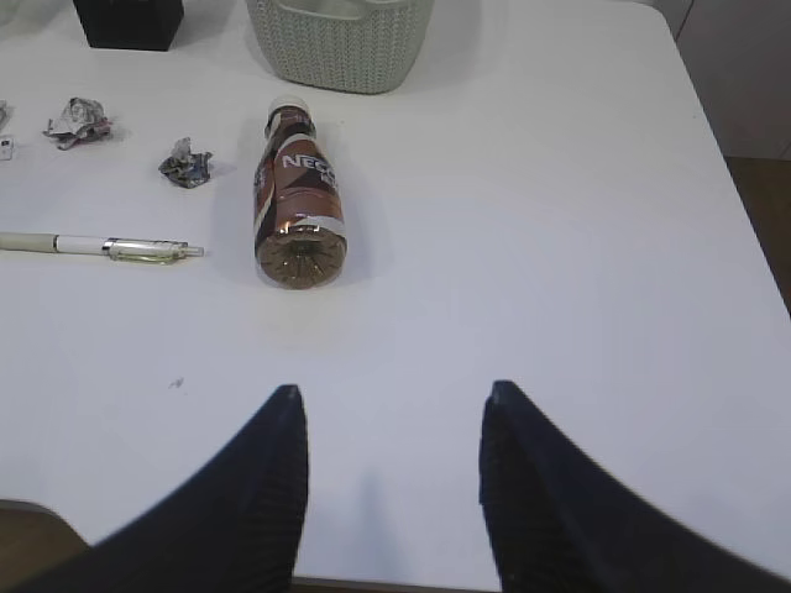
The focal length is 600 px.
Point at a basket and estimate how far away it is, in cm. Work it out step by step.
Position in the image: (352, 46)
Edge pixels: (261, 46), (419, 46)
Size in pixels = 419 - 261 = 158 px
True size ≈ 13.5 cm
Depth = focal length · true size / size in pixels = 600 · 13.5 / 158 = 51.3 cm
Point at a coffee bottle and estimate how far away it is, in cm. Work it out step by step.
Position in the image: (300, 237)
Edge pixels: (255, 192), (336, 192)
Size in pixels = 336 - 255 = 81 px
True size ≈ 5.3 cm
Depth = focal length · true size / size in pixels = 600 · 5.3 / 81 = 39.3 cm
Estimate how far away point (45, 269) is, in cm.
40.4
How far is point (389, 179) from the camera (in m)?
0.48
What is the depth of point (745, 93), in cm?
149.1
